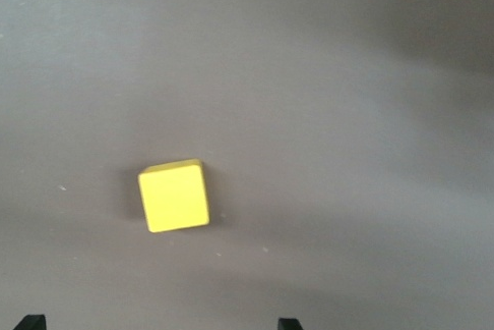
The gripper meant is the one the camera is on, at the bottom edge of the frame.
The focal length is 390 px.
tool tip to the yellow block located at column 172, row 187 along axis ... 15 centimetres
